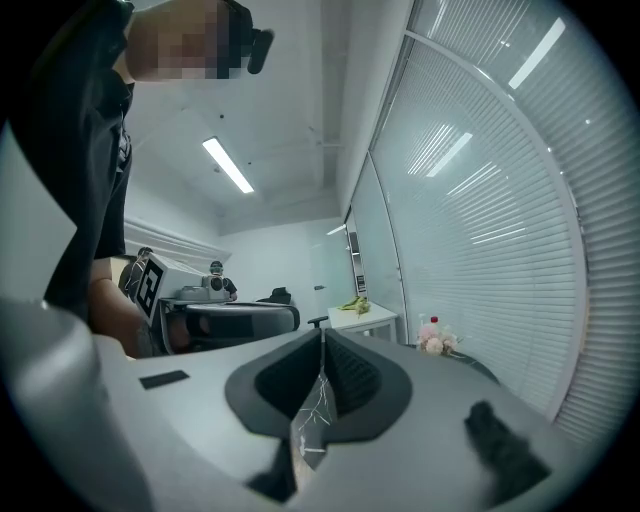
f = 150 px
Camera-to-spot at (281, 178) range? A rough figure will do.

About 3.2 meters

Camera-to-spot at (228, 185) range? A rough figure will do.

About 2.9 meters

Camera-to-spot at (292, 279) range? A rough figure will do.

About 3.2 meters

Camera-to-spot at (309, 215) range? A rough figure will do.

About 3.5 meters

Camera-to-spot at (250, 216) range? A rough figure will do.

About 3.6 meters

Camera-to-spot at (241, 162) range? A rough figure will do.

About 2.4 meters

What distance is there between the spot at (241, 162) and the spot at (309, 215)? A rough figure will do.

About 1.9 meters

